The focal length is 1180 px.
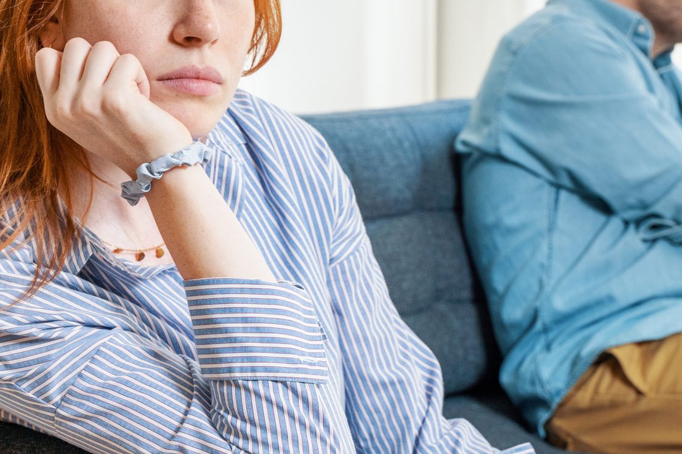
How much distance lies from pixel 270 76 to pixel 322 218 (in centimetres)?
208

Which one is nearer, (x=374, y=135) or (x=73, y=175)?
(x=73, y=175)

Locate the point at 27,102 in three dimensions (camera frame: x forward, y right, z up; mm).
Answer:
(977, -260, 104)

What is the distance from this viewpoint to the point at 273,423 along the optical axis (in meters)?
0.89

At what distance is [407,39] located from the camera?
3.43 m

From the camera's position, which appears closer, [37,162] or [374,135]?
[37,162]

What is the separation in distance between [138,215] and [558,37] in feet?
3.39

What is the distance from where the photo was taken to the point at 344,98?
10.7 feet

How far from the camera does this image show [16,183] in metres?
0.96

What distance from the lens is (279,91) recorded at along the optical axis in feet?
10.6

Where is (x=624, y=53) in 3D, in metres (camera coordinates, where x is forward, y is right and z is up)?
(1.95, 0.47, 0.29)

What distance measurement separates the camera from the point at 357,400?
1.17m

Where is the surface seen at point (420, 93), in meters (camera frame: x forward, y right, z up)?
(3.49, 0.24, 0.40)

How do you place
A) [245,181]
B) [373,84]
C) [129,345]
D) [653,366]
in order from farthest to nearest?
[373,84]
[653,366]
[245,181]
[129,345]

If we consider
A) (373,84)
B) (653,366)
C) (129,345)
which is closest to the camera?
(129,345)

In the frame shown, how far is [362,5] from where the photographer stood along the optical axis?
324cm

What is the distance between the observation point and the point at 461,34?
3515 mm

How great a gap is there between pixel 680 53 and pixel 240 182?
2.30m

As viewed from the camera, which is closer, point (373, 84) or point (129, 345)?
point (129, 345)

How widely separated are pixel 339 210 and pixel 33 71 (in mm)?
356

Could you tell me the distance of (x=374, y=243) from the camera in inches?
70.9

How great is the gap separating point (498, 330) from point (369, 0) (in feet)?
5.16

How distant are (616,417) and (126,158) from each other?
1097 mm
